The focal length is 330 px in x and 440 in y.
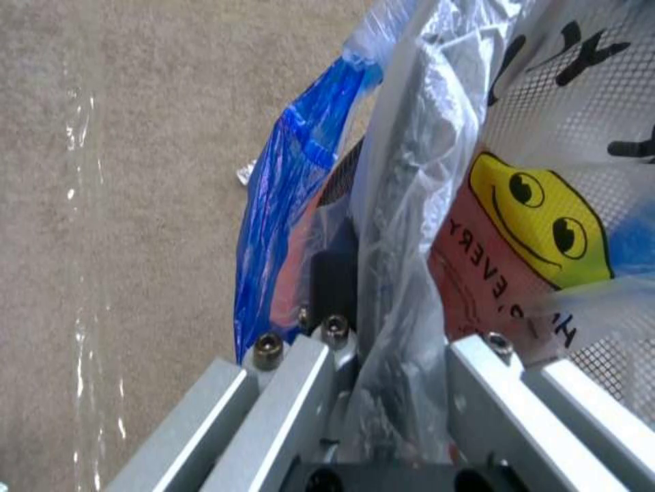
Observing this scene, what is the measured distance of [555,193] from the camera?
0.588 feet

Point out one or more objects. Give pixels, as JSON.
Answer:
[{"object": "clear lettered bag", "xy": [545, 171]}]

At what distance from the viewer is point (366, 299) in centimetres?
10.0

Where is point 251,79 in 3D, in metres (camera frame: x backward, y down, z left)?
(-0.503, -0.187, 0.115)

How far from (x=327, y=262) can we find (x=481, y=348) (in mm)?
52

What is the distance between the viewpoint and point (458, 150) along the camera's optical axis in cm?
8.8

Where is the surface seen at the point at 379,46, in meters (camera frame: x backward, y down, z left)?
(-0.131, -0.058, -0.020)

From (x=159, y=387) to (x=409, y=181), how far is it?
0.348 m

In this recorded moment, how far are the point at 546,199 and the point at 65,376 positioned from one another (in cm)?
41.5

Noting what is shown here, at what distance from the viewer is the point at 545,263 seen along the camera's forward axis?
19.3 cm

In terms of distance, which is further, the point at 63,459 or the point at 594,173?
the point at 63,459

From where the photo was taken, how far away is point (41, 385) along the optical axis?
31.0 cm

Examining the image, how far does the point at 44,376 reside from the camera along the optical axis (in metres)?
0.313

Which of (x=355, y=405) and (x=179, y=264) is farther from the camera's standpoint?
(x=179, y=264)

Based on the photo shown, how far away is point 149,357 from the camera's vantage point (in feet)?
1.153

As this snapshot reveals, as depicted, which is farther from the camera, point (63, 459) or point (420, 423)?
point (63, 459)

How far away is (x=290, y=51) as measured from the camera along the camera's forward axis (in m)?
0.551

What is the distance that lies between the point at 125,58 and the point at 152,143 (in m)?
0.100
